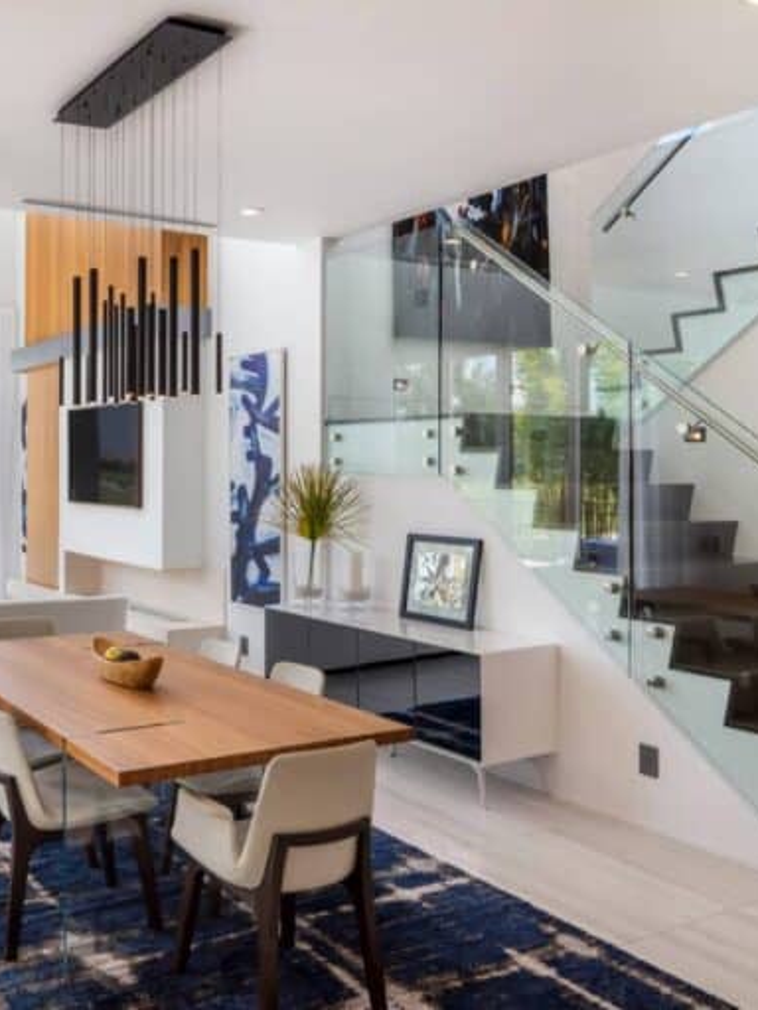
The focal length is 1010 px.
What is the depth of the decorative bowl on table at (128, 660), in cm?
351.8
